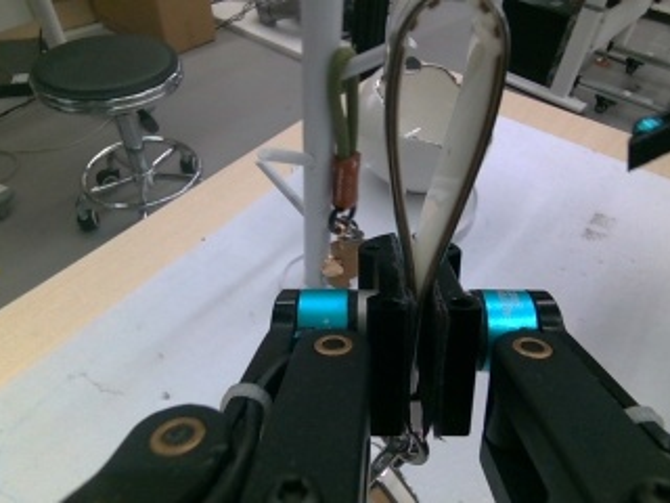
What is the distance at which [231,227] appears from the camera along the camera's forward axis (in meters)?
0.428

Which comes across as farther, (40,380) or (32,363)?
(32,363)

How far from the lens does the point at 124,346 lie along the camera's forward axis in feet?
1.115

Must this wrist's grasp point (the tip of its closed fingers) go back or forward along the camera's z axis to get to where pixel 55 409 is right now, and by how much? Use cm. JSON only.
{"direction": "forward", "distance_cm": 19.4}

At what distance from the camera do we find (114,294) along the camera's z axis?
391mm

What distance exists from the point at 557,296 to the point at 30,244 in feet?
4.421

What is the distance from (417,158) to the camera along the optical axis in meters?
0.389

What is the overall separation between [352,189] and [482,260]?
179 millimetres

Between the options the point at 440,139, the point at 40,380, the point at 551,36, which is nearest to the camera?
the point at 40,380

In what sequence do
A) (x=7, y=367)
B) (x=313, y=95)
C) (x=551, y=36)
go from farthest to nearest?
(x=551, y=36) → (x=7, y=367) → (x=313, y=95)

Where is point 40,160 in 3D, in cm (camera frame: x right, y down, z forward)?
(-95.0, -29.5, 151.7)

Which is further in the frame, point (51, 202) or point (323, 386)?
point (51, 202)

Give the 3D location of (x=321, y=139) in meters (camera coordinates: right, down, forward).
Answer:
(-0.008, -0.065, 0.265)

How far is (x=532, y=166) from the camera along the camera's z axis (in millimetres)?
513

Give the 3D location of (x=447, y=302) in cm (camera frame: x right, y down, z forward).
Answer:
(2.0, 0.9, 8.2)

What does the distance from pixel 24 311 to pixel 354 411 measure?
412 millimetres

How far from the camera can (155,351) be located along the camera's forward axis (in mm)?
338

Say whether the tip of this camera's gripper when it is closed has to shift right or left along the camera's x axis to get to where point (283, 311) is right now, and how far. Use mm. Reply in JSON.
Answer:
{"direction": "left", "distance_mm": 26}

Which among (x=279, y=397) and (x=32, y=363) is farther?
(x=32, y=363)

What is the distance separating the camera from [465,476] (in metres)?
0.281

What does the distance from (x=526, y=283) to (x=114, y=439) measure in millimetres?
335

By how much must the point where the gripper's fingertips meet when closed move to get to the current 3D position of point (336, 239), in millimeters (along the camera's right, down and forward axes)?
(-15, -16, 211)

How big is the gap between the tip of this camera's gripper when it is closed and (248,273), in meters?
0.292

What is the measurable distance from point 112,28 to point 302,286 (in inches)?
95.98

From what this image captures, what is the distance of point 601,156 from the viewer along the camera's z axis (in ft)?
1.756

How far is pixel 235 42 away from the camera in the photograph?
2.211m

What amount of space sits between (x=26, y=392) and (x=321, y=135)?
261 millimetres
